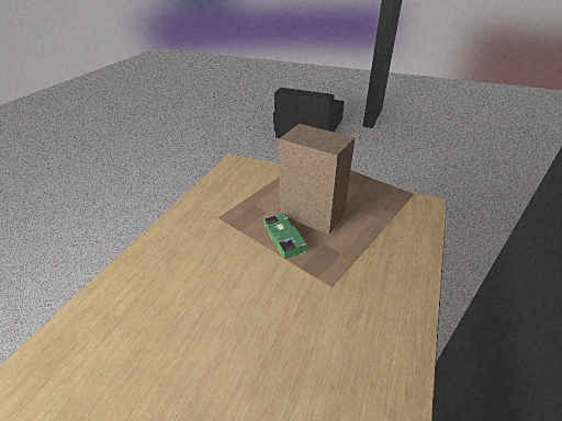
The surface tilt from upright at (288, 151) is 0 deg.
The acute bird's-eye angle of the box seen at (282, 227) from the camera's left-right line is 67 deg.
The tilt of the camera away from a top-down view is 51 deg.
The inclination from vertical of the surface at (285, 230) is 90 deg.
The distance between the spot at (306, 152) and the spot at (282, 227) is 19.4 cm.
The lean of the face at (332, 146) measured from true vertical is 90 deg.
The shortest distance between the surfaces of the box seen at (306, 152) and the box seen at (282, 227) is 0.9 cm.
